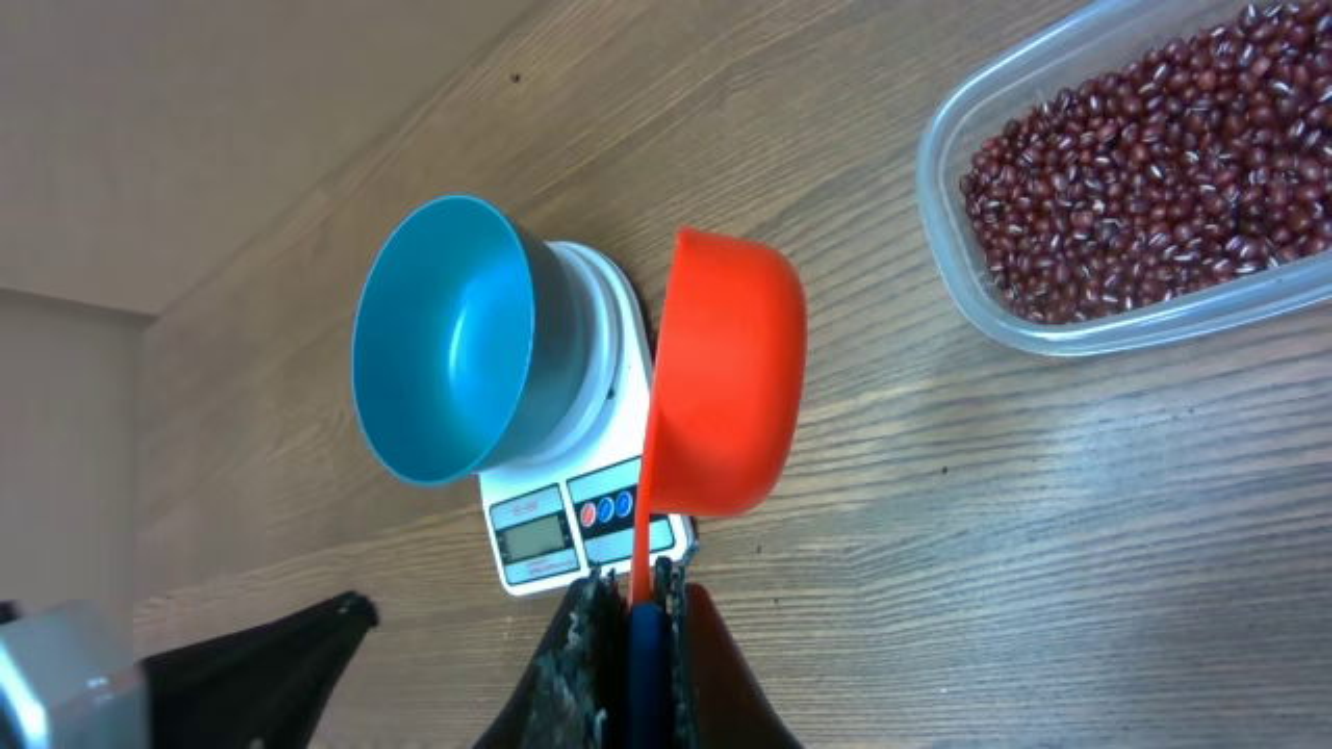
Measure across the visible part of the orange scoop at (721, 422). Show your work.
True span ≈ 2.6 cm
Opposite edges: (650, 413), (791, 432)
Span in the image = √((791 - 650)² + (432 - 413)²) = 142 px
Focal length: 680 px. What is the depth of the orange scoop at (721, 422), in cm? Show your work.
Depth = focal length · true span / span in the image = 680 · 2.6 / 142 = 12.5 cm
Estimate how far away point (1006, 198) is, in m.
0.276
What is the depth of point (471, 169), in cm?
55.0
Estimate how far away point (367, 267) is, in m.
0.623
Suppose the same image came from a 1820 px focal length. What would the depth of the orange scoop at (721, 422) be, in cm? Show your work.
Depth = focal length · true span / span in the image = 1820 · 2.6 / 142 = 33.3 cm
